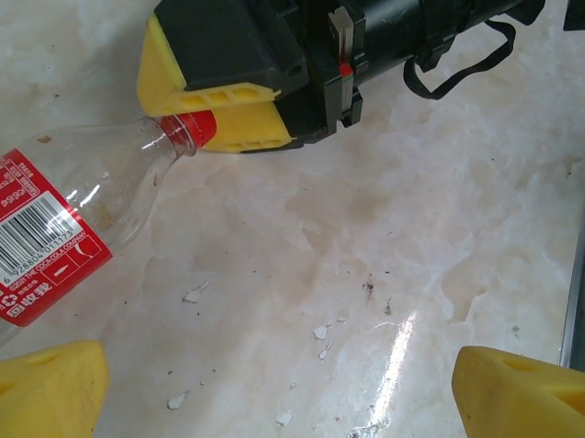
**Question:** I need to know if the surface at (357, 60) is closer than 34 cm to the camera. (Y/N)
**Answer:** Y

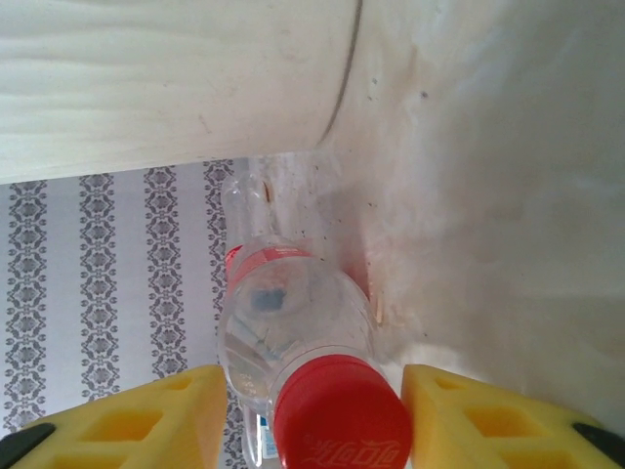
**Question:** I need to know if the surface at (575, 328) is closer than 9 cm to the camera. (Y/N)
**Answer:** Y

